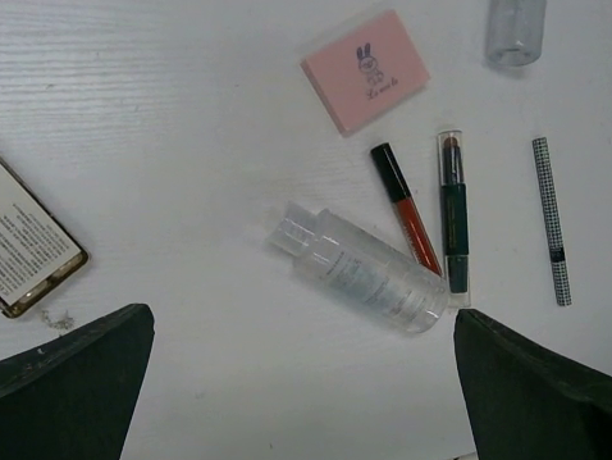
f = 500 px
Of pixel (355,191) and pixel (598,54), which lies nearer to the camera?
pixel (355,191)
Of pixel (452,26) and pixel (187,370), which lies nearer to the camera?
pixel (187,370)
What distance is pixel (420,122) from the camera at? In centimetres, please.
34.5
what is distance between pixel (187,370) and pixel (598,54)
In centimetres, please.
38.9
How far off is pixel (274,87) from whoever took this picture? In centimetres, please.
31.6
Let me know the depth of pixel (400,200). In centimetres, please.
32.9
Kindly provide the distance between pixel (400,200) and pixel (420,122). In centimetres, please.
5.9
